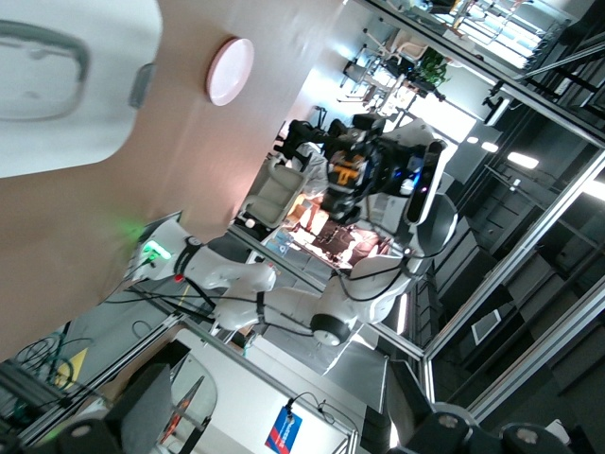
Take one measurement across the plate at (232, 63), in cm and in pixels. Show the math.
True size ≈ 18.2 cm
Edges: (218, 105), (240, 39)
Apparent size = √((240 − 218)² + (105 − 39)²) = 70 px
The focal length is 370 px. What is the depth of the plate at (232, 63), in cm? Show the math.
Depth = focal length × true size / apparent size = 370 × 18.2 / 70 = 96.2 cm
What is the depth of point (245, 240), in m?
1.837
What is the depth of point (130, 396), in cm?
12.1
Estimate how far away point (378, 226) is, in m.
0.512
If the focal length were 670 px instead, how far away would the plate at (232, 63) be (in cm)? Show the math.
Depth = focal length × true size / apparent size = 670 × 18.2 / 70 = 174.2 cm
